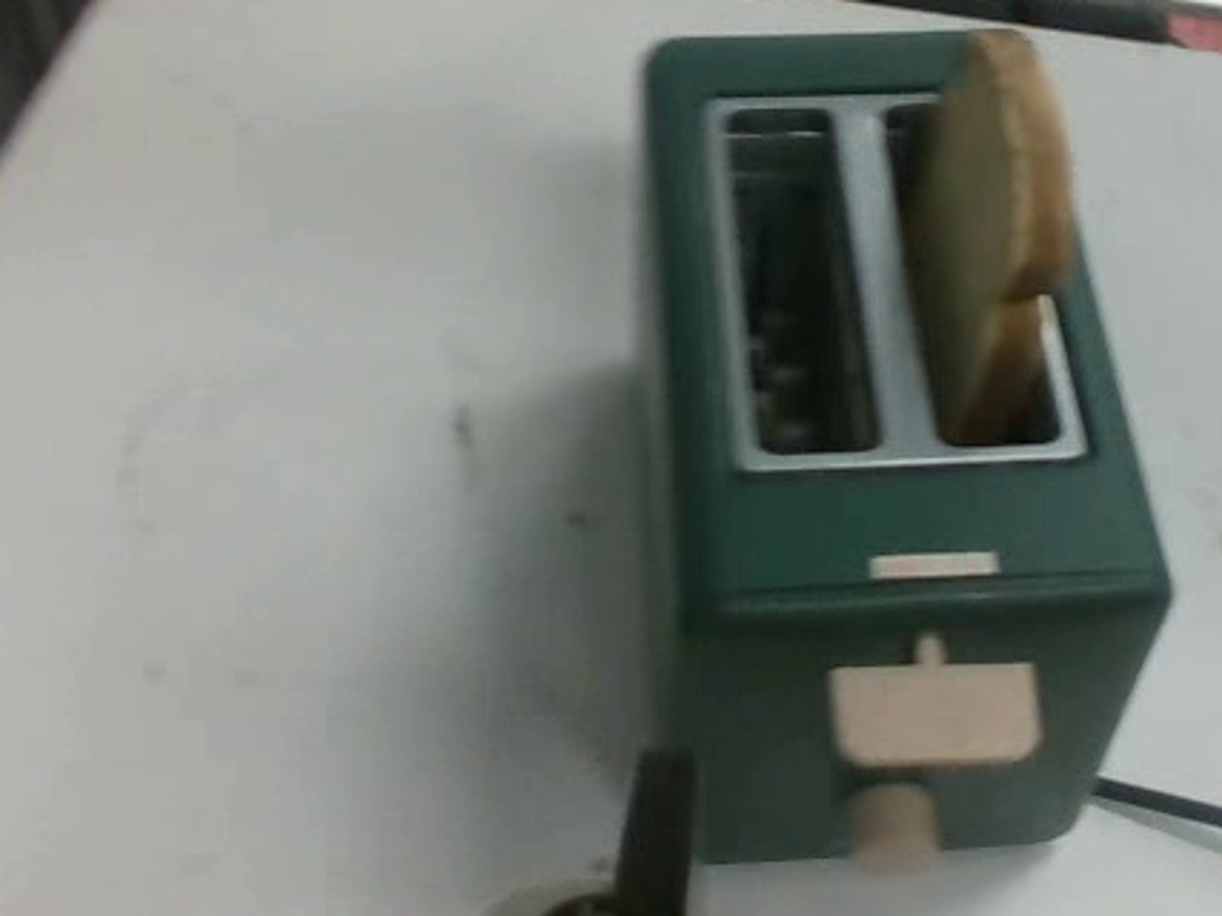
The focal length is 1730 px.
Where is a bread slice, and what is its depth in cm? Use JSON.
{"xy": [983, 187], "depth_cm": 45.7}
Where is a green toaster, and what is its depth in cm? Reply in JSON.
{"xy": [900, 519], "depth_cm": 44.3}
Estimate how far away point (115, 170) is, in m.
0.704
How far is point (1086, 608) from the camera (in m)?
0.440
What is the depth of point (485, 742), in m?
0.570
